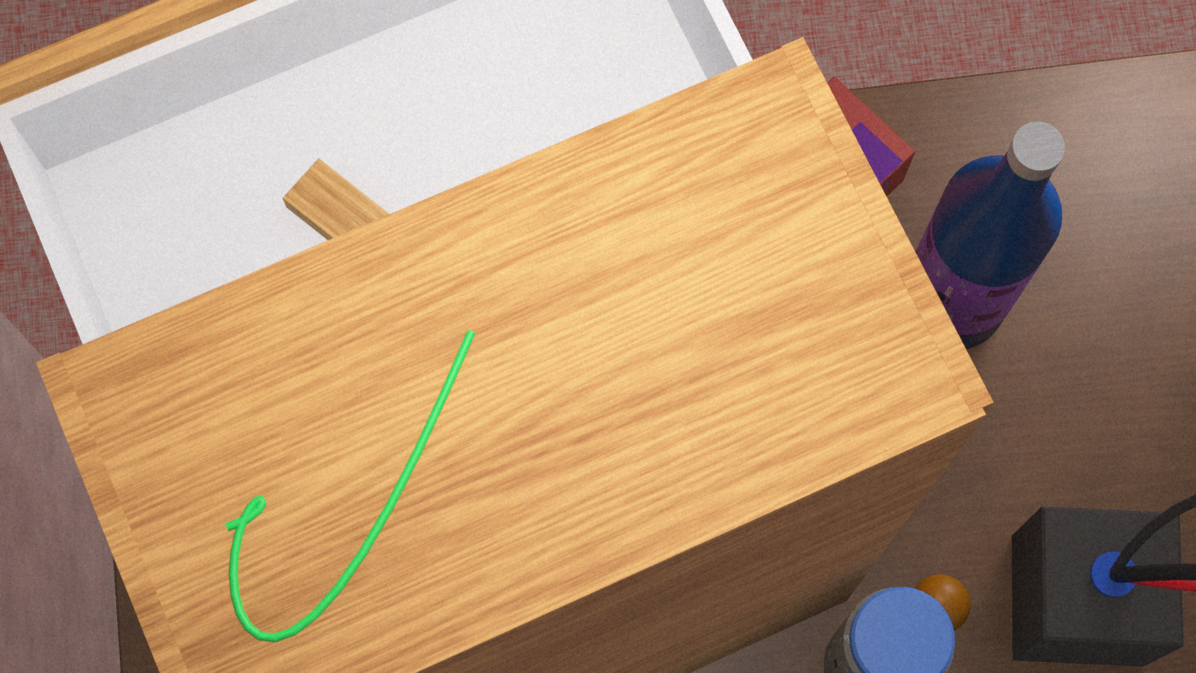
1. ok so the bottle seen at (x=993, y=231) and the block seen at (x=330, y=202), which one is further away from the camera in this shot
The more distant is the bottle.
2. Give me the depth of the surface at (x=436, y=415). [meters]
About 0.95m from the camera.
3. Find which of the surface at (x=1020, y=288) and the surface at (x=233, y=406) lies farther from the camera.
It's the surface at (x=1020, y=288).
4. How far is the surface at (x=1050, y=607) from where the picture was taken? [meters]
Its depth is about 1.36m.
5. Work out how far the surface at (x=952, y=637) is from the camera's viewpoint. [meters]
1.32m from the camera.
